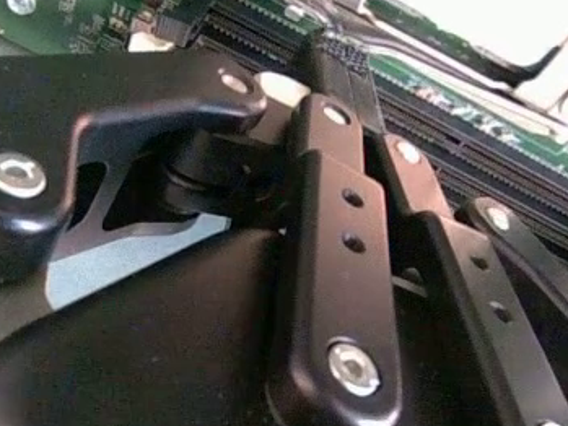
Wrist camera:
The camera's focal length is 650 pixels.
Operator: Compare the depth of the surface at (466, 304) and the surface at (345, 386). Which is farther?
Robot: The surface at (466, 304)
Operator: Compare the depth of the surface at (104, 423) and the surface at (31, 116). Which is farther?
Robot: The surface at (31, 116)
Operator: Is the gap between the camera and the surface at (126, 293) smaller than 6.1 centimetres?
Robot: No
